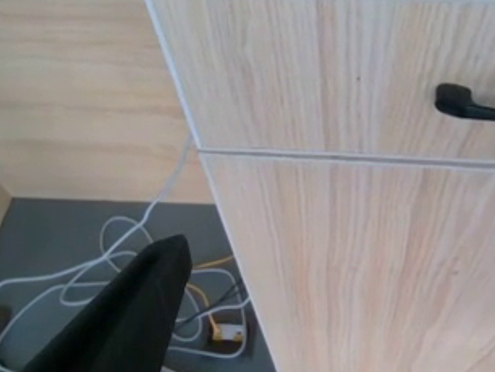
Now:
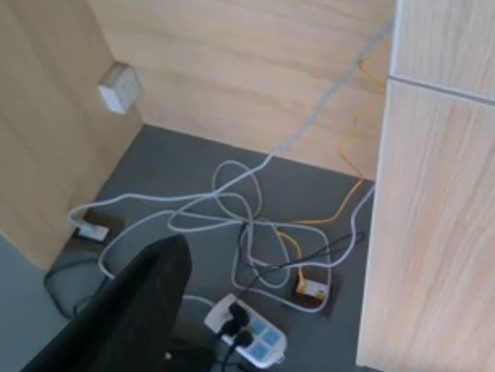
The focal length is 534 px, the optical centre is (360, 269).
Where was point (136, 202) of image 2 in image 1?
[19, 287]
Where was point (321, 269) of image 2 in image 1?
[232, 311]
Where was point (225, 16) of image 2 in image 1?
[63, 75]
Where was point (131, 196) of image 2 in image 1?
[11, 281]
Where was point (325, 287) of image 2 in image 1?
[242, 327]
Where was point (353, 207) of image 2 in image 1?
hidden
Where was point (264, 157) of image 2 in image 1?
[147, 206]
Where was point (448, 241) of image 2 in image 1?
[326, 284]
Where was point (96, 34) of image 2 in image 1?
out of view
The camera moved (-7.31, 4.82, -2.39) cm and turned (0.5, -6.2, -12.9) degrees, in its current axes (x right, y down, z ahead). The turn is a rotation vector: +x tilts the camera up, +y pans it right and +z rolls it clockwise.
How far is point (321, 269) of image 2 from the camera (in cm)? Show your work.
Match in image 1: (232, 311)
Lens distortion: small
With the camera's turn undone = (232, 311) rotated by (-0.5, 6.2, 12.9) degrees = (285, 292)
Shift in x = 285 - 321 = -36 px
Pixels from centre = 285 - 360 = -75 px
Depth = (focal length · move right - pixels from centre · move ahead) / shift = (534 · (-7.31) - (-75) · (-2.39)) / (-36) = (-3903.54 - 179.25) / (-36) = -4082.79 / (-36) = 113.4 cm
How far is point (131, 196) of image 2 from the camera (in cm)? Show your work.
Match in image 1: (11, 281)
Lens distortion: small
With the camera's turn undone = (11, 281) rotated by (-0.5, 6.2, 12.9) degrees = (93, 218)
Shift in x = 93 - 131 = -38 px
Pixels from centre = 93 - 360 = -267 px
Depth = (focal length · move right - pixels from centre · move ahead) / shift = (534 · (-7.31) - (-267) · (-2.39)) / (-38) = (-3903.54 - 638.13) / (-38) = -4541.67 / (-38) = 119.5 cm
